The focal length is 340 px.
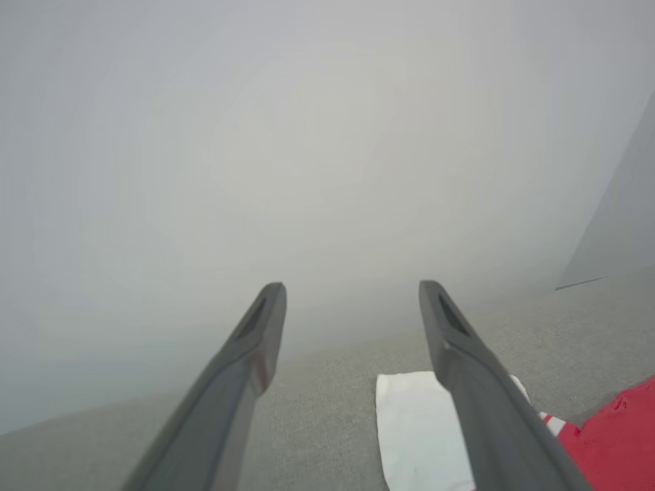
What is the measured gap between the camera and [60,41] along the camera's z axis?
274mm

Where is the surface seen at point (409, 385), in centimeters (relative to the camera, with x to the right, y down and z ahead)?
(7.9, 13.4, 31.5)

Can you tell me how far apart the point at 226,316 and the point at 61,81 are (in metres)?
0.317

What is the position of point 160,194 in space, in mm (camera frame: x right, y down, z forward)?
(-178, -56, 371)

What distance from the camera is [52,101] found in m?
0.299

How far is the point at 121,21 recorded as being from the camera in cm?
27.6

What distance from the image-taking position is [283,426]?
0.944 feet

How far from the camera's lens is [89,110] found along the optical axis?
31.0 centimetres

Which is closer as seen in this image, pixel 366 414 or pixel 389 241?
pixel 366 414

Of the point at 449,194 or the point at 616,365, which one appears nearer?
the point at 616,365

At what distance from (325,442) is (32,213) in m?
0.362

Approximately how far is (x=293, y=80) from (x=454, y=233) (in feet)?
1.049

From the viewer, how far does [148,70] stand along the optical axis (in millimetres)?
300

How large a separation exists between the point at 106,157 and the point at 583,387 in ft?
1.704

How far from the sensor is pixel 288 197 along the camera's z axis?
15.94 inches

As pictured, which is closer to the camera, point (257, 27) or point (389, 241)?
point (257, 27)

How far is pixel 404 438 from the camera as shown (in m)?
0.269

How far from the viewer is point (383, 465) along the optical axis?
252 millimetres

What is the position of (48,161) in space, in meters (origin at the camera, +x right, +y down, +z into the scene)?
(-0.264, -0.079, 0.327)

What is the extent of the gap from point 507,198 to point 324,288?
31.1cm

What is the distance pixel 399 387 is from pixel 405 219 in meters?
0.231
